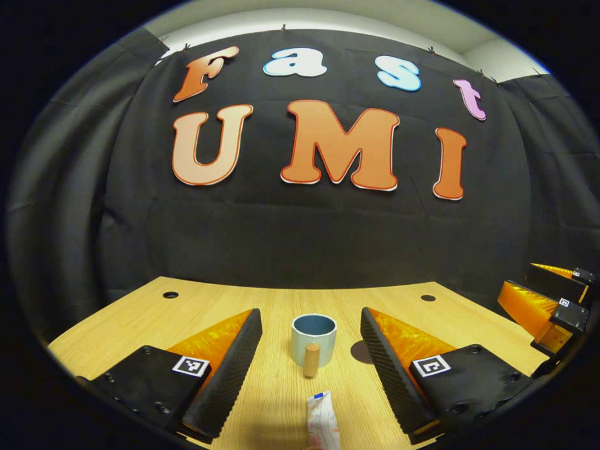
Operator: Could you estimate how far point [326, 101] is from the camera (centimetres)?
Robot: 63.9
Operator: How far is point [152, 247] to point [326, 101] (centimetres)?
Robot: 93.1
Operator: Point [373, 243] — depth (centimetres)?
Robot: 67.3
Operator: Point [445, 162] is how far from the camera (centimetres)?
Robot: 64.3
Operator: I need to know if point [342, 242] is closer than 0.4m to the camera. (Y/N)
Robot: N.
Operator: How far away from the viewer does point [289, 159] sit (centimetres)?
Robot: 64.4
